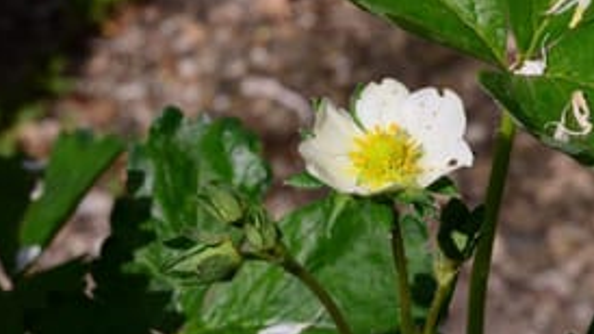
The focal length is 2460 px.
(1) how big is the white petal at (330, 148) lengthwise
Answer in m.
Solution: About 0.015 m.
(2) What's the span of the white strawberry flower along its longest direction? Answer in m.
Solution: Best guess, 0.028 m.
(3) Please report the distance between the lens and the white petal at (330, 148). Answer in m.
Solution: Roughly 0.415 m from the viewpoint.
